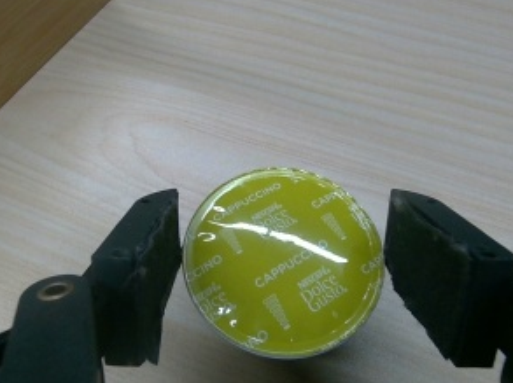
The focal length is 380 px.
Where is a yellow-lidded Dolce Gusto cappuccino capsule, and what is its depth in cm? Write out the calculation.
Pixel: (284, 261)
Edges: (213, 192), (352, 331)
Span in pixels = √((352 - 213)² + (331 - 192)²) = 197 px
Actual span ≈ 4.3 cm
Depth = focal length × actual span / span in pixels = 380 × 4.3 / 197 = 8.3 cm
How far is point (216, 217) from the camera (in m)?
0.09
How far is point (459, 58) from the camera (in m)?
0.20
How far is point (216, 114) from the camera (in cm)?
17.4
